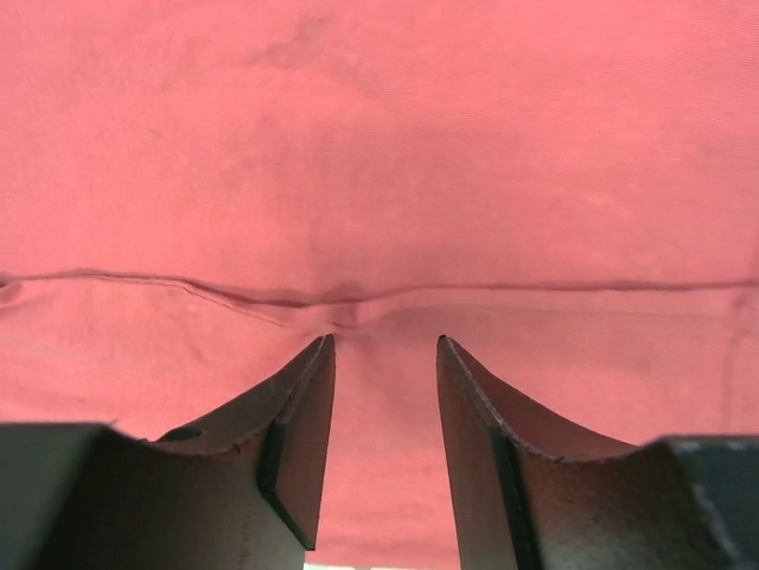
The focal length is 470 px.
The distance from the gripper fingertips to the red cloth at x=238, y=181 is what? 90 mm.
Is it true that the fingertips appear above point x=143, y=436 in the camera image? Yes.
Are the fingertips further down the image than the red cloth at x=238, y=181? Yes.
